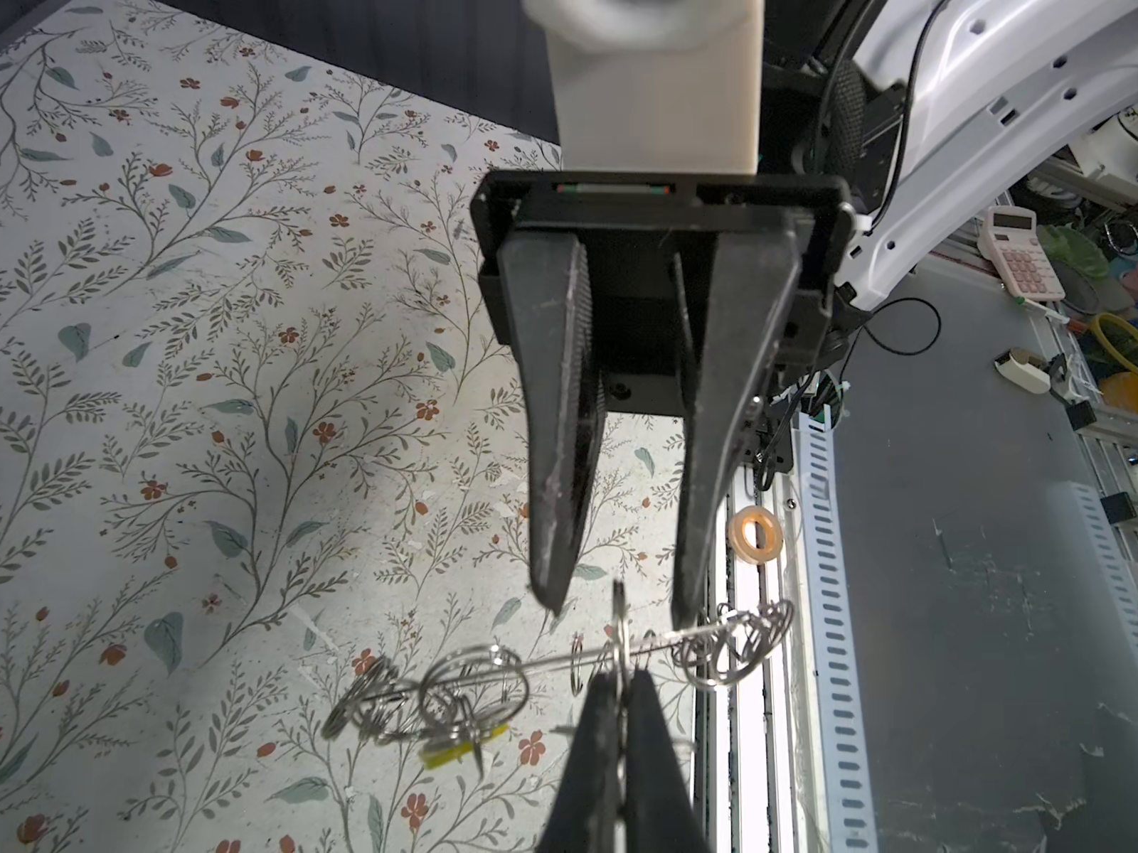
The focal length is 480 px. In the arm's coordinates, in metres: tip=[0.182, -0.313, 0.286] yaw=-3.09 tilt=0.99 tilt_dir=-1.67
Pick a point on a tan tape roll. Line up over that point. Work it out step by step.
Tan tape roll: at (752, 517)
Where the gripper would land: (522, 713)
Offset right in the image ~ 0.192 m
Offset up in the image ~ 0.143 m
Image right, in the arm's axes = (cos(yaw), sin(yaw)) = (cos(-3.09), sin(-3.09)) = (-0.999, -0.052)
Image up, in the arm's axes = (-sin(yaw), cos(yaw)) = (0.052, -0.999)
Move = offset right * image right + offset up * image up = 0.192 * (-0.999, -0.052) + 0.143 * (0.052, -0.999) = (-0.184, -0.153) m
Target = tip + move = (0.182, -0.313) + (-0.184, -0.153) = (-0.002, -0.466) m
Length of the move = sqrt((-0.184)**2 + (-0.153)**2) = 0.239 m
Lined up before moving (within 0.02 m)? 0.239 >= 0.02, so no
